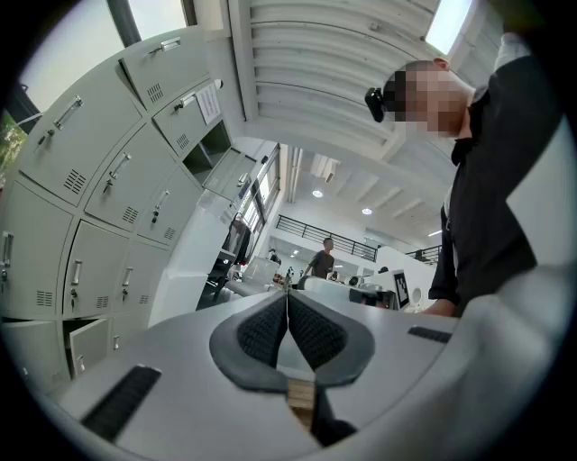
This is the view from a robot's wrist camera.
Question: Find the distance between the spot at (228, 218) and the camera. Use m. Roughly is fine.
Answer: 2.17 m.

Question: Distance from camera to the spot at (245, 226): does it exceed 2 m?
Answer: yes

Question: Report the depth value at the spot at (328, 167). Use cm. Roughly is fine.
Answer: That's 452 cm.

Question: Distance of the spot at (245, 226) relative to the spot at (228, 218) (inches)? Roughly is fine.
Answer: Looks like 17 in.

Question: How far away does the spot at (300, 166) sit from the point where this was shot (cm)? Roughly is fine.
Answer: 492 cm from the camera.

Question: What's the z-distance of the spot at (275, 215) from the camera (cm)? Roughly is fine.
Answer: 582 cm or so.

